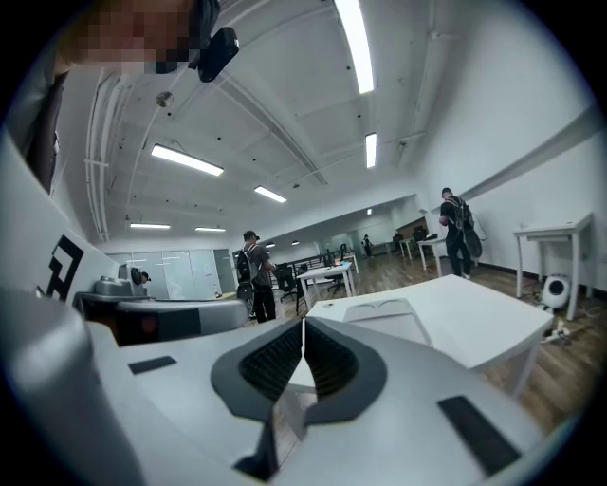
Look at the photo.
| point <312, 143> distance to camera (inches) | 109.4 |
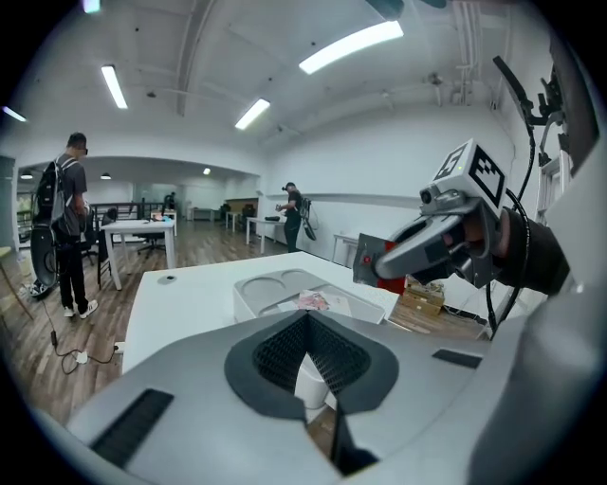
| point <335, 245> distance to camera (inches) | 89.8 |
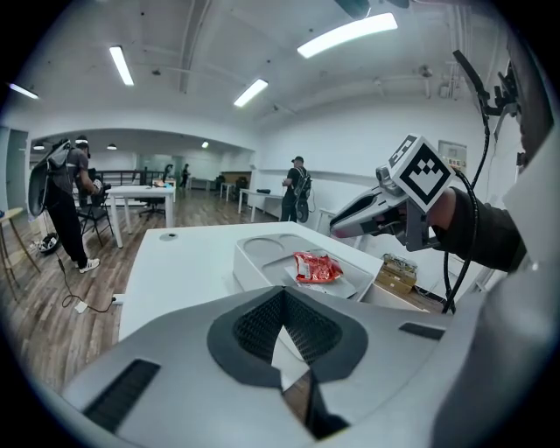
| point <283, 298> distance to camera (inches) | 3.9 |
